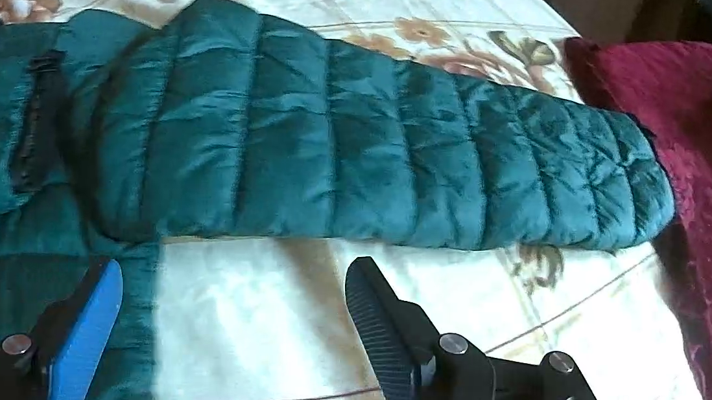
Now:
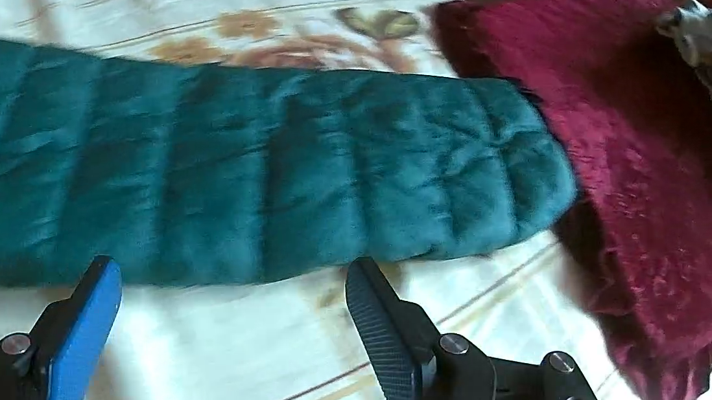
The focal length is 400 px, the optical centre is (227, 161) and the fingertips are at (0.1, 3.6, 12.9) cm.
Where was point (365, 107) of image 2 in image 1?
[537, 119]
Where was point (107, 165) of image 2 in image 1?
[360, 135]
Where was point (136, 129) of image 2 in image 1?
[373, 107]
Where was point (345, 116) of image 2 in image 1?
[524, 124]
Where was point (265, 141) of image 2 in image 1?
[472, 135]
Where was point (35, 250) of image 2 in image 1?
[316, 202]
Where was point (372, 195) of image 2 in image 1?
[552, 190]
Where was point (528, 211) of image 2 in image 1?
[644, 221]
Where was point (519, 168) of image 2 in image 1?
[639, 186]
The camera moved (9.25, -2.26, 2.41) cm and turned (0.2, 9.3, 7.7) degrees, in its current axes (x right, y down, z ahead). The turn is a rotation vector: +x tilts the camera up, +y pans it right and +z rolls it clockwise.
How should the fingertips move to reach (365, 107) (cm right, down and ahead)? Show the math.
In image 1: (537, 119)
Lens distortion: too large to triangulate
Depth by eye ≈ 22.7 cm
Right of the camera ≈ 8.2 cm
Down from the camera ≈ -3.2 cm
From the fingertips = (right, down, depth) − fingertips = (8.2, -3.2, 22.7) − (0.1, 3.6, 12.9) = (8.1, -6.8, 9.8) cm
Between the fingers? no
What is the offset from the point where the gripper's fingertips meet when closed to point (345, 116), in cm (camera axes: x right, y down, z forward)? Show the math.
In image 1: (524, 124)
Lens distortion: too large to triangulate
Depth by eye ≈ 22.3 cm
Right of the camera ≈ 6.8 cm
Down from the camera ≈ -2.6 cm
From the fingertips = (right, down, depth) − fingertips = (6.8, -2.6, 22.3) − (0.1, 3.6, 12.9) = (6.7, -6.2, 9.4) cm
Between the fingers? no
